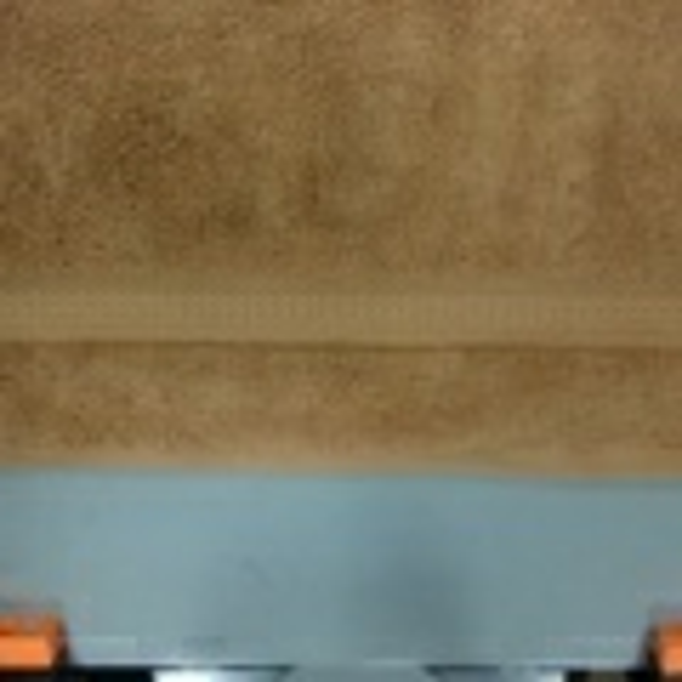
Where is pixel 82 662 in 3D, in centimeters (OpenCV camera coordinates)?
(-12.8, 13.2, 39.0)

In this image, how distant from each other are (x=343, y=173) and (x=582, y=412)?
0.424ft

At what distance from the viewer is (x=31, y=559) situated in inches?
14.63

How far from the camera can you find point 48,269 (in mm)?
315

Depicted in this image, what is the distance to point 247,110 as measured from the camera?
11.45 inches

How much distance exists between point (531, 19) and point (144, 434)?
0.675ft

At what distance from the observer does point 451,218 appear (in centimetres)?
30.6

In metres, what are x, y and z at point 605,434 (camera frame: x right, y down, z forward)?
(0.092, 0.026, 0.337)

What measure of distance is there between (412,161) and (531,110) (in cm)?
4.3

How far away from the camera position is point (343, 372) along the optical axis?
329mm

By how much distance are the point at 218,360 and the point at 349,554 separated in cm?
10.5

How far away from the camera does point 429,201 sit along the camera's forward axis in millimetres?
303

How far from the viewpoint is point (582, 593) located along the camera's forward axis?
37.6 centimetres

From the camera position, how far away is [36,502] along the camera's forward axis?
0.362 m

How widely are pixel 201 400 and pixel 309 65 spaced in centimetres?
13.1

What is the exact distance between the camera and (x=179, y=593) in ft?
1.238

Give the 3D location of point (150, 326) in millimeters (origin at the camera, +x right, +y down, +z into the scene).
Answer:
(-82, -15, 323)

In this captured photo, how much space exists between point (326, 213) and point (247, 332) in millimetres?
55
